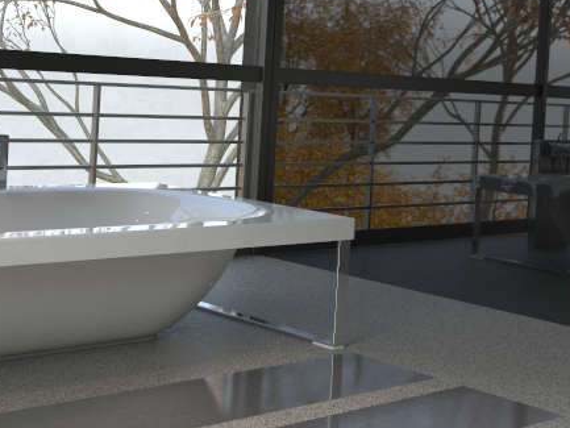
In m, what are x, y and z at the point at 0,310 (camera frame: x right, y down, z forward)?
(-0.92, 0.31, 3.89)

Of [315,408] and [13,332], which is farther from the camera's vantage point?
[13,332]

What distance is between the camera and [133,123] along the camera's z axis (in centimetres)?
790

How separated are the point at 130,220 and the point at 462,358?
155 centimetres

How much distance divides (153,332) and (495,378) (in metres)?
1.28

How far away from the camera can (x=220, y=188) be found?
10576mm

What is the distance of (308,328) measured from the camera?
4895mm

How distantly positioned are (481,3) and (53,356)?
2.62m

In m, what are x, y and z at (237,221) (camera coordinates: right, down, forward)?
(-0.17, 0.03, 4.22)

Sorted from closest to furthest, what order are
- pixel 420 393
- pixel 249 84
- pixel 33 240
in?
pixel 33 240 < pixel 420 393 < pixel 249 84

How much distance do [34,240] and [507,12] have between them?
2715 mm

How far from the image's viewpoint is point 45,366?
161 inches

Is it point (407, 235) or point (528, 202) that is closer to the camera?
point (528, 202)

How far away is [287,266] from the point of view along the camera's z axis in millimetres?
6420

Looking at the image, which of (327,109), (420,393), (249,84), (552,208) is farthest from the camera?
(249,84)

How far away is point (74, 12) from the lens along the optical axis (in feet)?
24.5

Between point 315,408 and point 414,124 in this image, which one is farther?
point 414,124

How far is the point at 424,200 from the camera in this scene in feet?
19.1

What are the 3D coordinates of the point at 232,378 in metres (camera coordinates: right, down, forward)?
(-0.18, 0.55, 4.05)

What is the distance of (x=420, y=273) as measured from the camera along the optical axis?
585 centimetres

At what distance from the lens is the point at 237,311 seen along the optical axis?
17.0 ft

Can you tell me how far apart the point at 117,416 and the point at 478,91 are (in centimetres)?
269

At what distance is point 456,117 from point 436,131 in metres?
0.14
